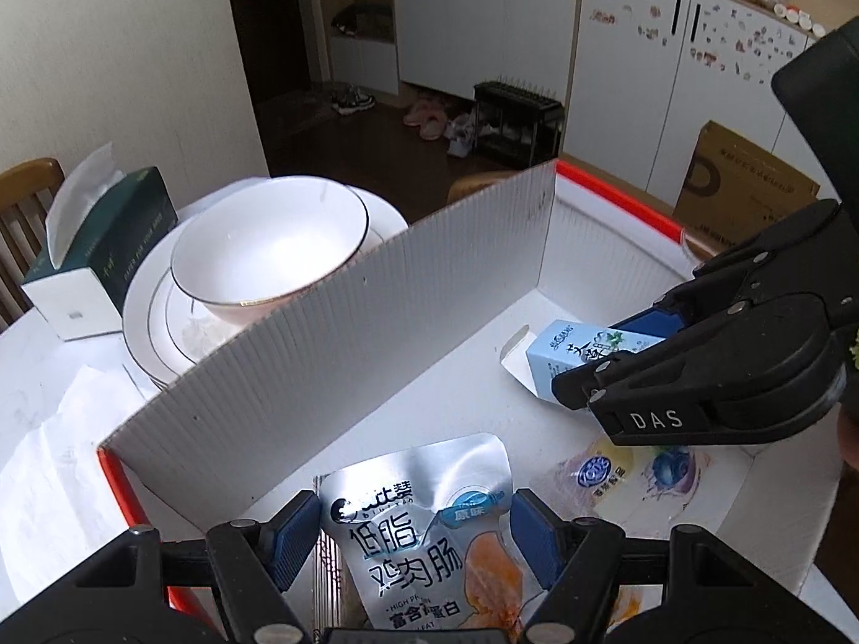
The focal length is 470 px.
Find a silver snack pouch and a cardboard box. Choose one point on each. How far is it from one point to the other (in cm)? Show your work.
Silver snack pouch: at (411, 519), depth ≈ 15.0 cm
Cardboard box: at (738, 189), depth ≈ 113.0 cm
Gap across the image ≈ 125.1 cm
Depth gap = 113.0 - 15.0 = 98.0 cm
Distance = sqrt(gap across the image^2 + depth gap^2) = sqrt(125.1^2 + 98.0^2) = 158.9 cm
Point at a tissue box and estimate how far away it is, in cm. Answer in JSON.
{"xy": [80, 295], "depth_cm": 28.9}
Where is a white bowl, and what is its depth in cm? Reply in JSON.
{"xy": [266, 243], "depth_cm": 27.5}
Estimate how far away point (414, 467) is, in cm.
15.5
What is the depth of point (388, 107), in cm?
229.0
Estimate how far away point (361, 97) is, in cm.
224.0
